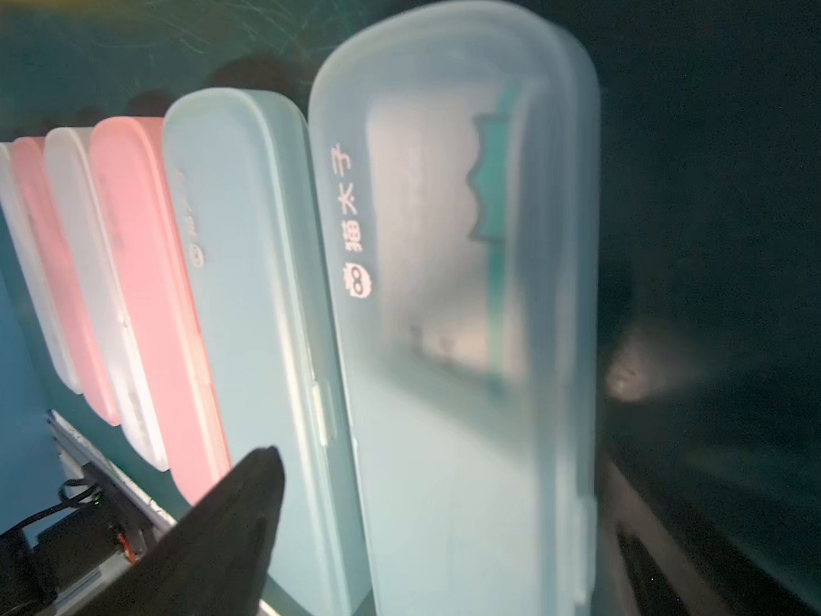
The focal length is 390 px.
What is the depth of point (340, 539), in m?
0.159
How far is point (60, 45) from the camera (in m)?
0.230
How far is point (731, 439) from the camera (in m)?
0.085
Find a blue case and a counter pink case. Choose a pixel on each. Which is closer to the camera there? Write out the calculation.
Blue case: pixel (233, 134), depth ~ 13.1 cm
Counter pink case: pixel (30, 173), depth ~ 27.7 cm
Comparison: 13.1 < 27.7
Closer to the camera: blue case
